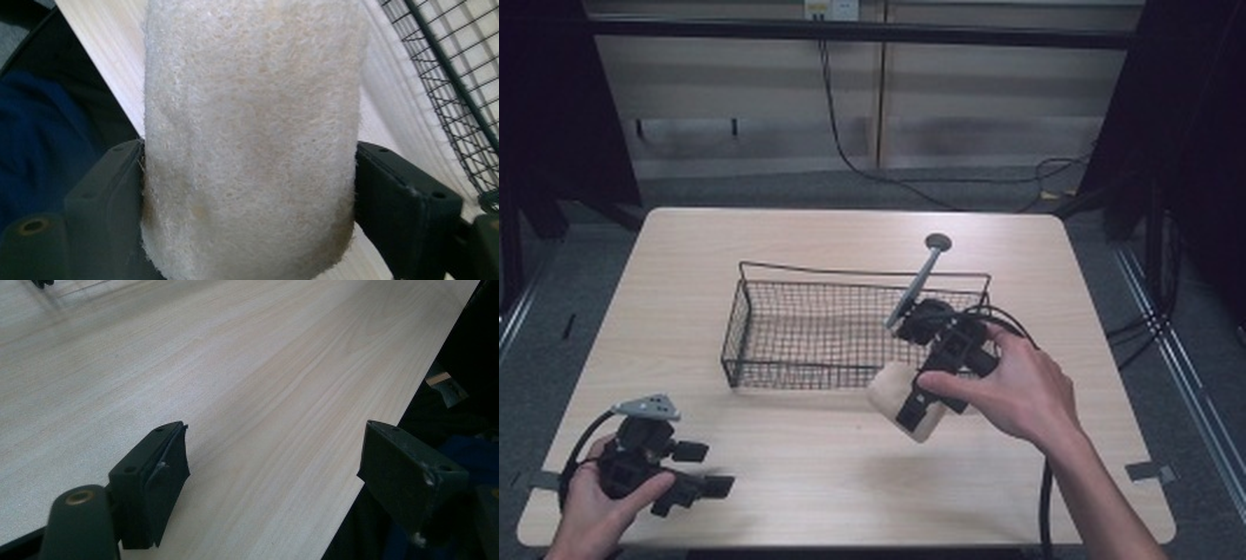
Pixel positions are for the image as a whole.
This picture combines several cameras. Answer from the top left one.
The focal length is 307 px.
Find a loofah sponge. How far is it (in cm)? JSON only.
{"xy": [252, 133], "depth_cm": 6.8}
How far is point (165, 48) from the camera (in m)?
0.070
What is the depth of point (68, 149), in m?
0.334
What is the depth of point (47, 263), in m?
0.054
